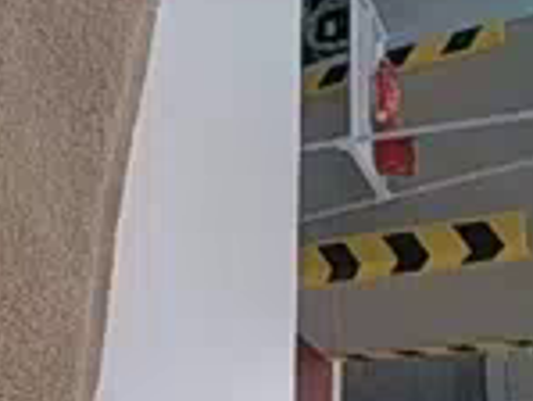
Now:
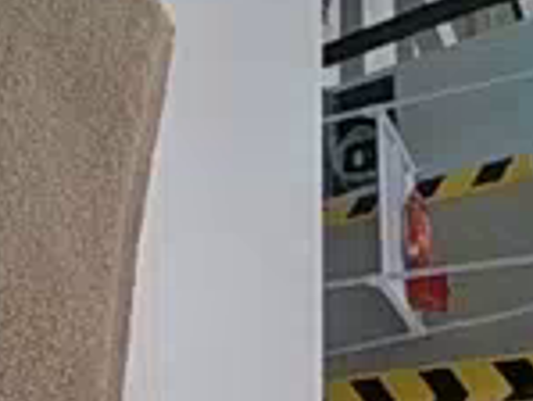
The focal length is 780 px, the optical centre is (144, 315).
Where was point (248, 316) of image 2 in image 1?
[238, 76]
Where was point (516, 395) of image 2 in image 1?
[474, 256]
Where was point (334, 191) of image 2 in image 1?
[306, 62]
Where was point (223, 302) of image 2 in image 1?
[217, 57]
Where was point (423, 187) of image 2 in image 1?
[394, 55]
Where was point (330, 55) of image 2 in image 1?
out of view
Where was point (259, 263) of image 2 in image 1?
[247, 33]
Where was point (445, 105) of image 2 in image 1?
out of view
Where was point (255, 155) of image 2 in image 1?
out of view
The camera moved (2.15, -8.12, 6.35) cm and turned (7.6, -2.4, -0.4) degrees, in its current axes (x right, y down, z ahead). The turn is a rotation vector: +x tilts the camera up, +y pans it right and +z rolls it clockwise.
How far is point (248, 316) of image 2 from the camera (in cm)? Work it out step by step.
In image 1: (238, 76)
Lens distortion: small
Corrected for the turn = (238, 76) rotated by (-7.6, 2.4, 0.4) degrees = (269, 185)
Shift in y = 185 - 316 = -131 px
Pixels from centre = 185 - 315 = -130 px
Depth = (focal length × move down - pixels from centre × move ahead) / shift = (780 × (-8.12) - (-130) × 6.35) / (-131) = (-6333.6 - (-825.5)) / (-131) = -5508.1 / (-131) = 42.0 cm
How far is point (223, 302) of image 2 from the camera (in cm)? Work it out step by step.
In image 1: (217, 57)
Lens distortion: small
Corrected for the turn = (217, 57) rotated by (-7.6, 2.4, 0.4) degrees = (249, 167)
Shift in y = 167 - 302 = -135 px
Pixels from centre = 167 - 315 = -148 px
Depth = (focal length × move down - pixels from centre × move ahead) / shift = (780 × (-8.12) - (-148) × 6.35) / (-135) = (-6333.6 - (-939.8)) / (-135) = -5393.8 / (-135) = 40.0 cm
